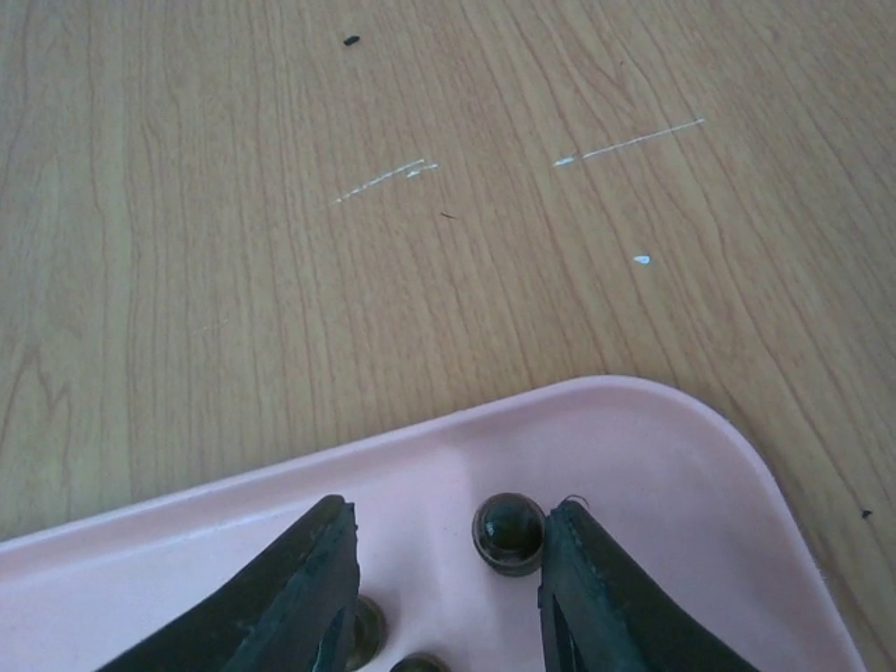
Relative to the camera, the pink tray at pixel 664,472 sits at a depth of 5.0 inches.
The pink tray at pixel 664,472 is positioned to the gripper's right.
